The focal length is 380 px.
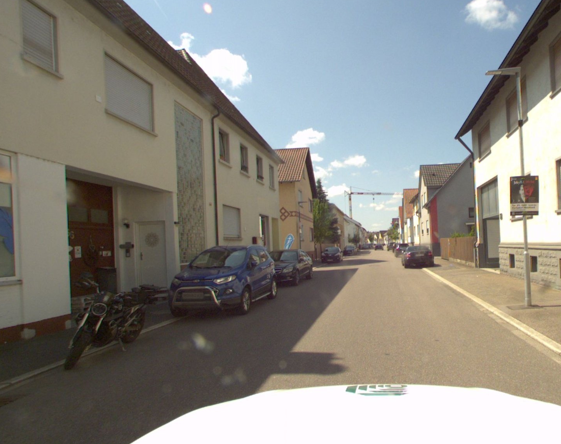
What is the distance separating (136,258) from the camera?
520 inches

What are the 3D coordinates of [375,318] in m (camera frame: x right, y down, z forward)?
(1.95, 1.94, 7.32)

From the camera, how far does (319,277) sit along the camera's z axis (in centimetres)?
1837

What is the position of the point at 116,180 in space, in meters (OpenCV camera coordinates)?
(-3.80, -0.97, 10.56)

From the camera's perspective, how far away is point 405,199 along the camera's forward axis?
55630 millimetres

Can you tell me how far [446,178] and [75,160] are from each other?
108 feet

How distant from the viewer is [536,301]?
7.32 metres

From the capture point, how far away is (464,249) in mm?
20317

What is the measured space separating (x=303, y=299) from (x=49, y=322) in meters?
5.63

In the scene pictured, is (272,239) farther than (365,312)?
Yes

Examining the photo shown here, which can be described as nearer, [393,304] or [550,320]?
[550,320]

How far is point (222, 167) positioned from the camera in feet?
55.0

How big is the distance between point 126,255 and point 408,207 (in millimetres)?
47795

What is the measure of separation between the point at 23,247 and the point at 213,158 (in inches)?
335

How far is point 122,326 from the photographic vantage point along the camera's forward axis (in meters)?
6.53

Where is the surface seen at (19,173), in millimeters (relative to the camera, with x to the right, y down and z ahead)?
(-4465, -817, 8157)

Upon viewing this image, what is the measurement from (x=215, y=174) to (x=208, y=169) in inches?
22.6

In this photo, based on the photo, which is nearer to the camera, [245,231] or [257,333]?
[257,333]

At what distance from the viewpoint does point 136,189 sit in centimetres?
1326

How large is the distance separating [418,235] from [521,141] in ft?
126

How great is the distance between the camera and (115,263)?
13.1m

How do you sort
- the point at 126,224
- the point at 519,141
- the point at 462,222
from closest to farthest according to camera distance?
the point at 519,141
the point at 126,224
the point at 462,222

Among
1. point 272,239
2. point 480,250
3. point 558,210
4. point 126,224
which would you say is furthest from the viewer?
point 272,239
